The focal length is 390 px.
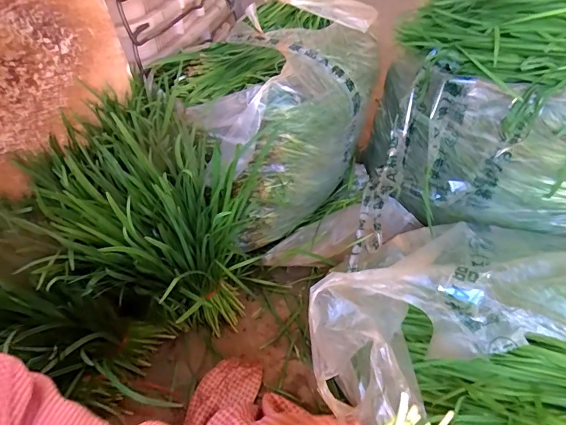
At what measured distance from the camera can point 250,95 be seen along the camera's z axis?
0.64 metres

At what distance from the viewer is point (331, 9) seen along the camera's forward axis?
805 mm

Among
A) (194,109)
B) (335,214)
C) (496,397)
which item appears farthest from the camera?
(335,214)

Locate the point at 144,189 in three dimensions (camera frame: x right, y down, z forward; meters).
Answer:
(-0.210, -0.035, 0.600)

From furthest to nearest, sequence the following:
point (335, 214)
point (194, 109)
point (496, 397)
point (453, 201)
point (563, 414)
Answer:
1. point (335, 214)
2. point (453, 201)
3. point (194, 109)
4. point (496, 397)
5. point (563, 414)

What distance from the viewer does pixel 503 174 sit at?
27.99 inches

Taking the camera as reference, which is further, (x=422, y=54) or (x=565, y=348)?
(x=422, y=54)

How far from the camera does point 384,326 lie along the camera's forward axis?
0.66 metres

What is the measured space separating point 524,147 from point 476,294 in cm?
28.0

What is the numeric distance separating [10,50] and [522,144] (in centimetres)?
78.7

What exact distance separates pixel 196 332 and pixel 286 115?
49.0cm

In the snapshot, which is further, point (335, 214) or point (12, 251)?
point (335, 214)

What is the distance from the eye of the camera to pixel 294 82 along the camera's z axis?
66.7 cm

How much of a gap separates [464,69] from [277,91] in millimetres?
328

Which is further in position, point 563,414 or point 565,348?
point 565,348

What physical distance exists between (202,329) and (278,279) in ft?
0.65

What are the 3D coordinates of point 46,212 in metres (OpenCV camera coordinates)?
(-0.327, 0.000, 0.548)

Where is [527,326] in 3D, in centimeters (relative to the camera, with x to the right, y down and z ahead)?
(33.8, 15.7, 53.8)

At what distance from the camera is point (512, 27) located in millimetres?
628

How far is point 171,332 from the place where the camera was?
823 millimetres

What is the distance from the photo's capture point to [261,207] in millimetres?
801

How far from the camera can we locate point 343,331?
1.812 feet

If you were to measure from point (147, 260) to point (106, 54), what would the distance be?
0.35 metres
